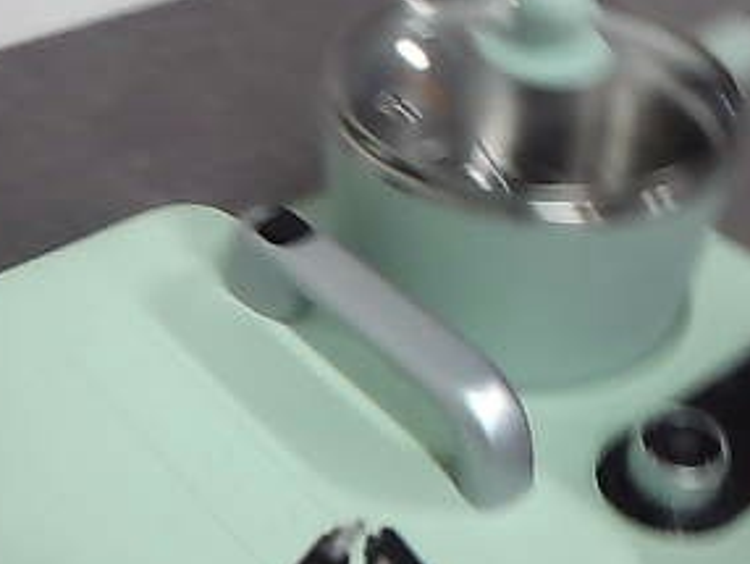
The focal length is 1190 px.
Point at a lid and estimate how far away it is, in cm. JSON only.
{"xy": [515, 98], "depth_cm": 43.7}
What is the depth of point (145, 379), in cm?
40.7
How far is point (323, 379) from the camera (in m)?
0.41
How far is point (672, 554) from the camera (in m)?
0.39
